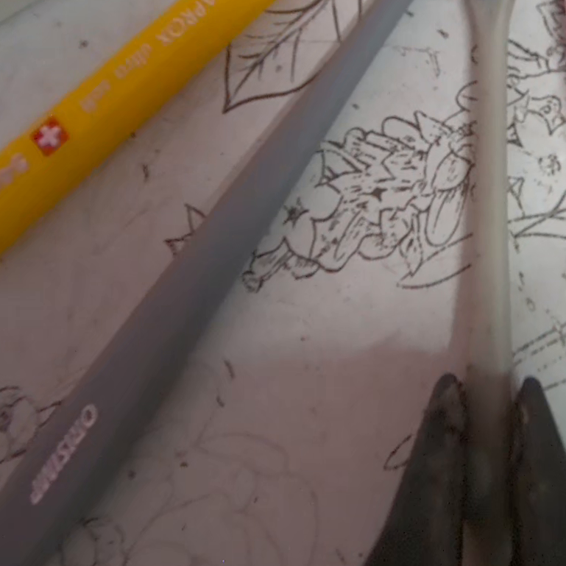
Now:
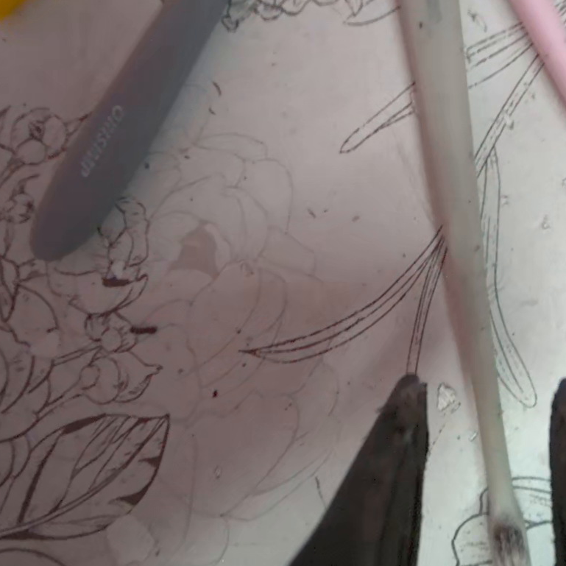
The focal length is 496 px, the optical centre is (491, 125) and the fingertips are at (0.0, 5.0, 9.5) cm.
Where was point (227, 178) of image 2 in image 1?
[233, 498]
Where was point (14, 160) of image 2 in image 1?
out of view
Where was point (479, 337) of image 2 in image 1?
out of view
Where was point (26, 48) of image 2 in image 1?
[3, 308]
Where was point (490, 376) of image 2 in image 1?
out of view
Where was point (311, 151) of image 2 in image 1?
[346, 465]
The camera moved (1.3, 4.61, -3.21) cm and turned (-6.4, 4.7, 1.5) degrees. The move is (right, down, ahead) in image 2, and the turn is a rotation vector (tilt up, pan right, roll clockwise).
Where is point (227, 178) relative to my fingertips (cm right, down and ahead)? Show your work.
In image 1: (233, 498)
Lens distortion: small
Corrected for the turn = (233, 498) rotated by (6.4, -4.7, -1.5) degrees = (210, 438)
Shift in y = 438 - 178 = 260 px
Pixels from centre = 438 - 125 = 313 px
Depth = (focal length × move down - pixels from centre × move ahead) / shift = (496 × 4.61 - 313 × (-3.21)) / 260 = (2286.56 - (-1004.73)) / 260 = 3291.29 / 260 = 12.7 cm
Right of the camera = (x - centre x) × depth / focal length = (227 - 491) × 12.7 / 496 = -6.8 cm
Down from the camera = (y - centre y) × depth / focal length = (178 - 125) × 12.7 / 496 = 1.4 cm
Offset = (right, down, depth) - fingertips = (-6.8, 1.4, 12.7) - (0.0, 5.0, 9.5) = (-6.8, -3.6, 3.2) cm
Between the fingers? no
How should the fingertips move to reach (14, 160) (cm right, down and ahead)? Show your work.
In image 1: out of view, so can't triangulate
Depth ≈ 12.9 cm
Right of the camera = (x - centre x) × depth / focal length = (14 - 491) × 12.9 / 496 = -12.4 cm
Down from the camera = (y - centre y) × depth / focal length = (160 - 125) × 12.9 / 496 = 0.9 cm
Offset = (right, down, depth) - fingertips = (-12.4, 0.9, 12.9) - (0.0, 5.0, 9.5) = (-12.4, -4.1, 3.4) cm
Between the fingers? no
